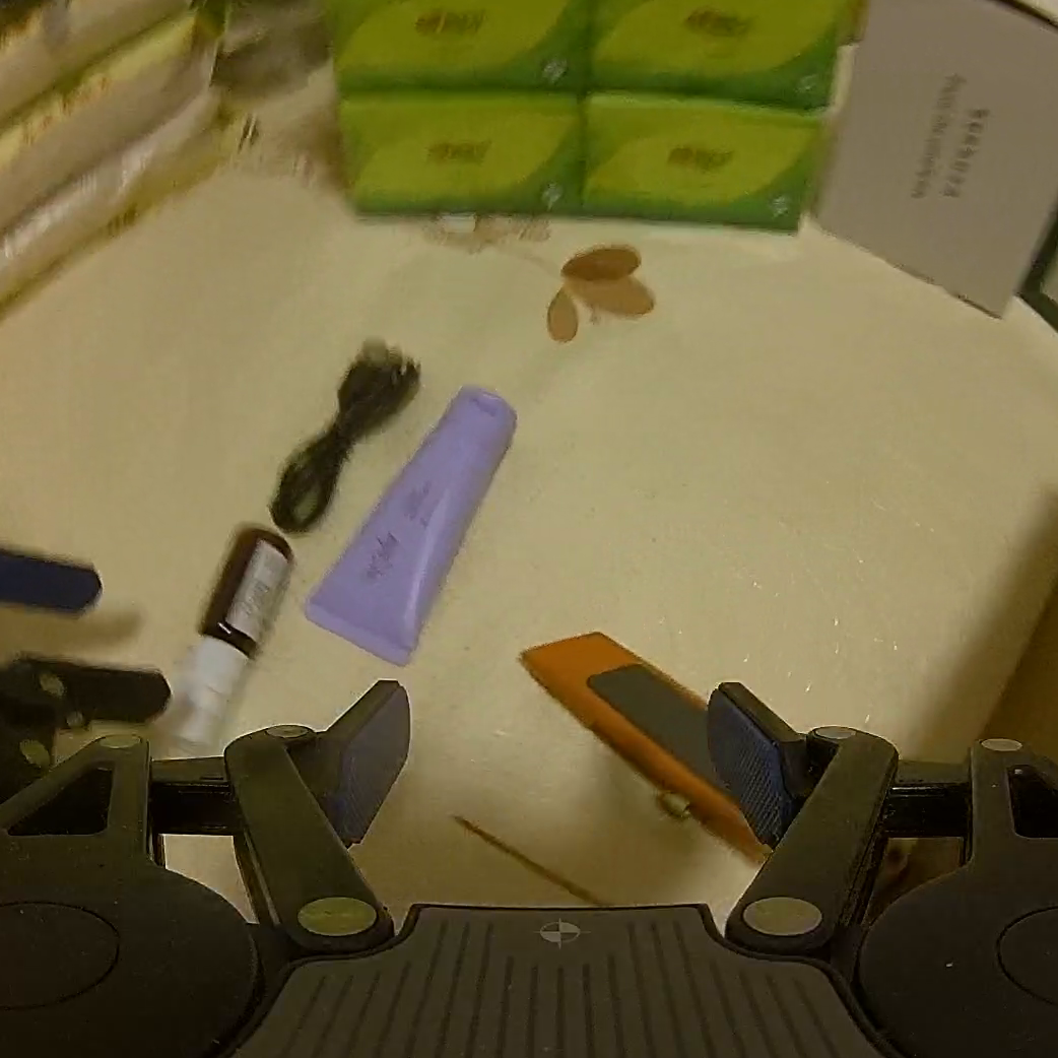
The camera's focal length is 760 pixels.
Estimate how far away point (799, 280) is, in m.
0.392
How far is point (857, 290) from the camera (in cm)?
39.1
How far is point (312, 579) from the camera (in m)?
0.276
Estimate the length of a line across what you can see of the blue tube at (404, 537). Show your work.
True size ≈ 10.9 cm
Edge pixels: (352, 642), (479, 388)
Size in pixels = sqrt((479 - 352)^2 + (642 - 388)^2) = 284 px
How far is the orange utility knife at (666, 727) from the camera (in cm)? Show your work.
True size ≈ 3.0 cm
Edge pixels: (634, 766), (695, 694)
Size in pixels = sqrt((695 - 634)^2 + (766 - 694)^2) = 94 px
Distance from the camera = focal length * true size / size in pixels = 760 * 3.0 / 94 = 24.3 cm
